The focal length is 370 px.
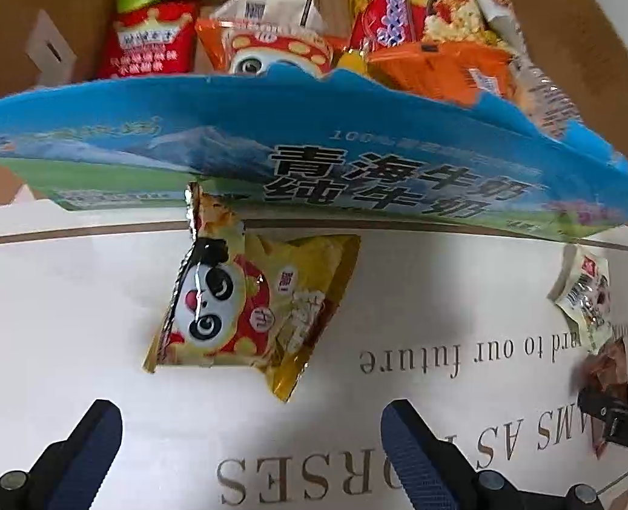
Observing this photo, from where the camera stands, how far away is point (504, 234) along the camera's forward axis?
22.2cm

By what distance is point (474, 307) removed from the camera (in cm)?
21.1

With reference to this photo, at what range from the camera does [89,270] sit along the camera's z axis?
0.168 meters

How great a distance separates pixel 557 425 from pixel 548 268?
0.116 m

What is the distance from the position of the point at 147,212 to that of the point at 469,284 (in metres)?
0.187

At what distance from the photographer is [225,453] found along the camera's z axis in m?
0.166

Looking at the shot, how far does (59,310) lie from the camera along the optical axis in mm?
160

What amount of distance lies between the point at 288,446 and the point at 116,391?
0.094 meters

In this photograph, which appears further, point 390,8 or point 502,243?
point 502,243

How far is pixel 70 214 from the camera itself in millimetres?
170

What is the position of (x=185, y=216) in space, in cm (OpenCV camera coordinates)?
(-6.5, -2.1, 18.2)

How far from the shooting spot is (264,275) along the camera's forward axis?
0.535 ft

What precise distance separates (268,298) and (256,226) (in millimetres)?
43

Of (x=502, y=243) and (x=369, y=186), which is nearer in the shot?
(x=369, y=186)

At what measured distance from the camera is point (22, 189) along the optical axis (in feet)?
0.546

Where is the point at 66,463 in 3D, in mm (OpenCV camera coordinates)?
(-54, 47, 60)

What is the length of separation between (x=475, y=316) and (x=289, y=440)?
0.130 metres

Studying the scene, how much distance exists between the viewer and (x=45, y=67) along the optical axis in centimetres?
12.5

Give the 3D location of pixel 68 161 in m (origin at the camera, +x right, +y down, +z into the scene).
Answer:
(-0.084, -0.036, 0.107)

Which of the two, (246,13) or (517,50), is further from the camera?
(517,50)

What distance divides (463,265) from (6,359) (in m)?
0.272
